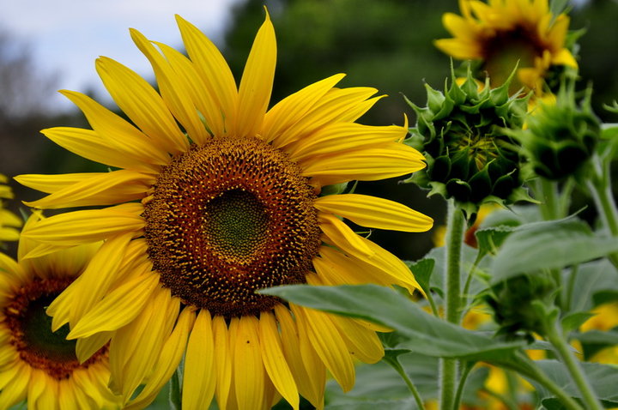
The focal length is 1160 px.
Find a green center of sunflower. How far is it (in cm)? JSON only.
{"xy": [231, 226], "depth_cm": 66.7}
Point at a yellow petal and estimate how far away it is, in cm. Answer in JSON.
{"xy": [99, 190], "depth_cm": 60.4}
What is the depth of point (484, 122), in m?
0.62
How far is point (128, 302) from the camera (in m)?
0.61
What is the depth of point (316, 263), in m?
0.64
